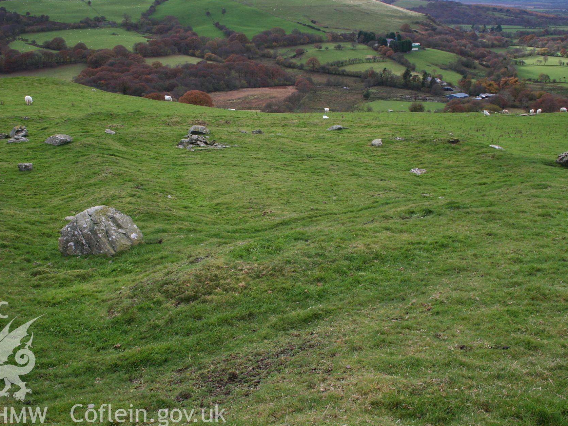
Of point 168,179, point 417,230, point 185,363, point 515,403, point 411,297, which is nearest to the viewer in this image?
point 515,403

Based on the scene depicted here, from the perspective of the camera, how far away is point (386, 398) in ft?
28.0

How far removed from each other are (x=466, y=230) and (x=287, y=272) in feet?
32.7

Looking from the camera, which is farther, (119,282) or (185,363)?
(119,282)

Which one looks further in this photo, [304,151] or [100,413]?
[304,151]

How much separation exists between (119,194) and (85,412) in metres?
16.5

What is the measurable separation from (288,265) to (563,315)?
9.58m

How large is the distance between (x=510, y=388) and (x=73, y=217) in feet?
64.5

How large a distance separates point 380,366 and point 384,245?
8774 mm

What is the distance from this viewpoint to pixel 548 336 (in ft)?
36.3

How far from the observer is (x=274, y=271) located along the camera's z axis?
16110 millimetres

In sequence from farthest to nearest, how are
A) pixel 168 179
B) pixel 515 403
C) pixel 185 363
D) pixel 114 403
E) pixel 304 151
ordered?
pixel 304 151 → pixel 168 179 → pixel 185 363 → pixel 114 403 → pixel 515 403

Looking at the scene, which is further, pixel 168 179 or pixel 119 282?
pixel 168 179

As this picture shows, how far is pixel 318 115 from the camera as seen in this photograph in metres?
52.2

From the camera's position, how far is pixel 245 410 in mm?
9111

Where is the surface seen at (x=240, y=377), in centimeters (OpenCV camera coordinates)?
(-124, 465, 1075)

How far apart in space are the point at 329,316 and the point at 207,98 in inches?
2503

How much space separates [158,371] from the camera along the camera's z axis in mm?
11404

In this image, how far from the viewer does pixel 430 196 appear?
2590 centimetres

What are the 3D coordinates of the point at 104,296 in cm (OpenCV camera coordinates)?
(-715, 332, 1500)

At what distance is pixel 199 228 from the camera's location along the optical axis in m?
21.7

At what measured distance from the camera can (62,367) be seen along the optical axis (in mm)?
11391

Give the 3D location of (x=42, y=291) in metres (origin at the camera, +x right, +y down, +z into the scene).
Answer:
(-9.91, 3.22, 15.36)
